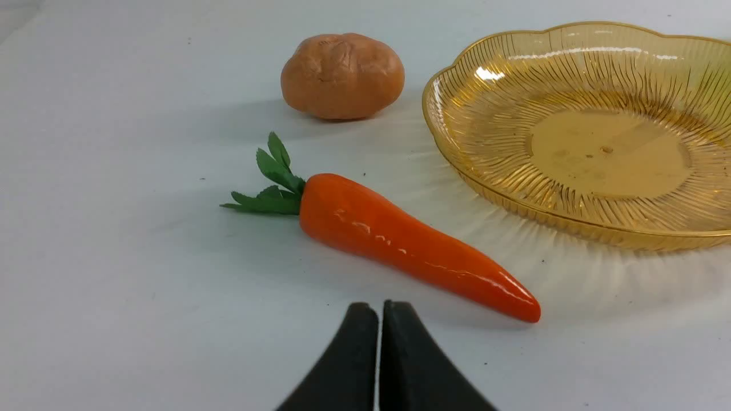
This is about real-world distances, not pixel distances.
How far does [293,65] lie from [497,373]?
0.255 meters

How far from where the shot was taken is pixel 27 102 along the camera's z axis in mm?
437

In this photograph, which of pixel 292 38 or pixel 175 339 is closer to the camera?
pixel 175 339

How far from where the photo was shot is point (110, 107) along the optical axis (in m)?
0.428

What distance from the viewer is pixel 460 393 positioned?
78mm

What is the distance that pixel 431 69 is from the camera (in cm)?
46.2

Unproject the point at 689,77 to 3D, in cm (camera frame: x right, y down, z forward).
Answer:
(24.2, -10.2, 39.1)

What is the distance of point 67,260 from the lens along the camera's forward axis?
0.305 metres

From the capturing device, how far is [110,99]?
0.437 meters

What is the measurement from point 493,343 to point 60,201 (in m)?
0.288

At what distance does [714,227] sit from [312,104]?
273 millimetres

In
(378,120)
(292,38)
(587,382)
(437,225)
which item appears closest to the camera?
(587,382)

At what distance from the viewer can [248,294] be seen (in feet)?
0.928

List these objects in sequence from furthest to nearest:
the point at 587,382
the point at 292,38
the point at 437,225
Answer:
the point at 292,38 → the point at 437,225 → the point at 587,382

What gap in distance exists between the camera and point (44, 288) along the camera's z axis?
0.950 feet

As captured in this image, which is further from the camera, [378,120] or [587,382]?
[378,120]

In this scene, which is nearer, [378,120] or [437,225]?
[437,225]

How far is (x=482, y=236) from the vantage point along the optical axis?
311 millimetres

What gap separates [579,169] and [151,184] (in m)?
0.291

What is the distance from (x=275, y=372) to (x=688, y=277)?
0.745 ft

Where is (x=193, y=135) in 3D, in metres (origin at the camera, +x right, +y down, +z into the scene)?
(-0.133, -0.058, 0.396)

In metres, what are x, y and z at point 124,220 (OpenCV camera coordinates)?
(-0.155, 0.006, 0.328)

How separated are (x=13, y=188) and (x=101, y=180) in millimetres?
59
